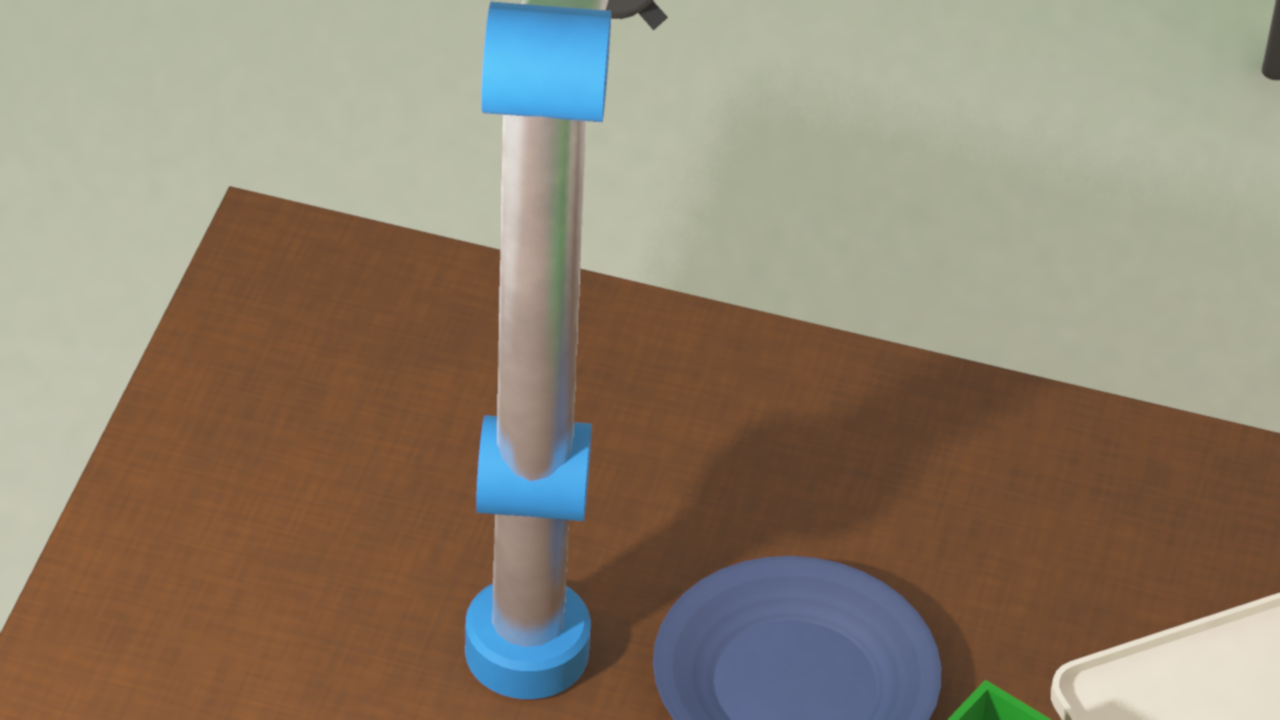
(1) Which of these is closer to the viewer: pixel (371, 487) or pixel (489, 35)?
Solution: pixel (489, 35)
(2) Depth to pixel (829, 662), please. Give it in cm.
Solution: 267
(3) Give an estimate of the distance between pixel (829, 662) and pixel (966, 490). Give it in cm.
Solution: 18
